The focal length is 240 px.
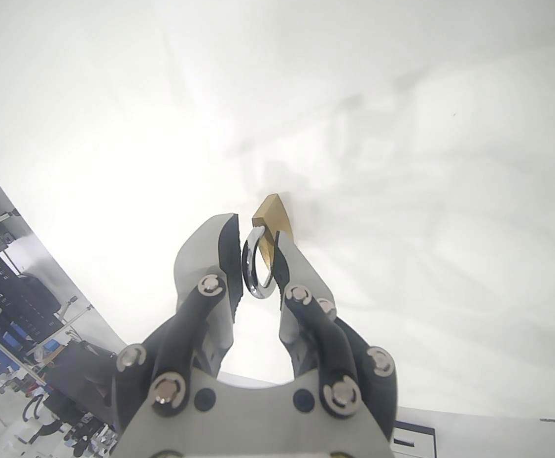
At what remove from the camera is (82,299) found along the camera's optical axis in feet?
7.10

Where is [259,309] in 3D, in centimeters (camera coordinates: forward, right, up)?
(23.3, -1.8, -8.1)

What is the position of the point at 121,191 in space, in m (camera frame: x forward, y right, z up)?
(0.195, -0.137, 0.033)

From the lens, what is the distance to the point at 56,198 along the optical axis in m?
0.23

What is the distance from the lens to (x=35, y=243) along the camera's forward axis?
185.8 cm

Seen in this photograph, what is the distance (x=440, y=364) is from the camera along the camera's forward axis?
20.2 centimetres

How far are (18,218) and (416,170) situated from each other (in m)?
2.79

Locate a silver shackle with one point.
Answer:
(272,217)

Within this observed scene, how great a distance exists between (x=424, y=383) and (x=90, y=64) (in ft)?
1.24

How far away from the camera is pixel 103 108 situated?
15.6cm

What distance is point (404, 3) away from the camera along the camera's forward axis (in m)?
0.09

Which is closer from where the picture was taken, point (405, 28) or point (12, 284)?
point (405, 28)

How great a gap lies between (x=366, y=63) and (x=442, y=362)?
0.23 meters

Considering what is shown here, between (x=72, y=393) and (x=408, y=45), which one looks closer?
(x=408, y=45)

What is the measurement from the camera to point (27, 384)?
2.09m

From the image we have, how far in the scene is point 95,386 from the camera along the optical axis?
2.58 meters

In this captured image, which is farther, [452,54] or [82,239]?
[82,239]

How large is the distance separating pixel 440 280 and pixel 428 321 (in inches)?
1.70
